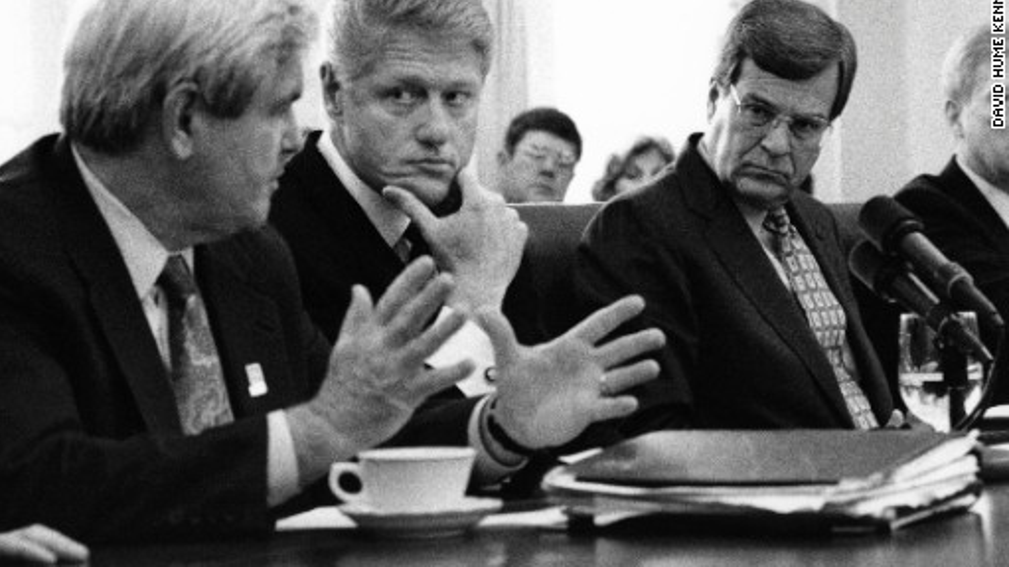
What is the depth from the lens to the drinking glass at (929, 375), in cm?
243.0
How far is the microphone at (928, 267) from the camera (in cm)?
236.3
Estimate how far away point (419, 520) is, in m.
1.792
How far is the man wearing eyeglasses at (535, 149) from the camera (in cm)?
680.1
